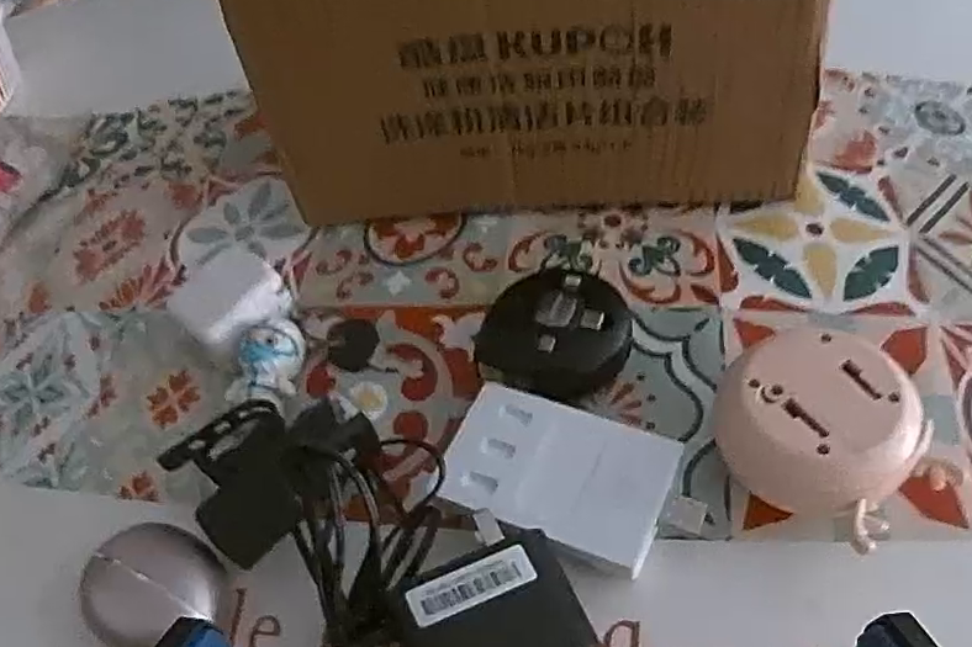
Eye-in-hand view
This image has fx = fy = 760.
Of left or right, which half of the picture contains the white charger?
Left.
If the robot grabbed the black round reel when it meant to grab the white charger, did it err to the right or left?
Right.
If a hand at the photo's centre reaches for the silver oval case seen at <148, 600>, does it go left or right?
Left.
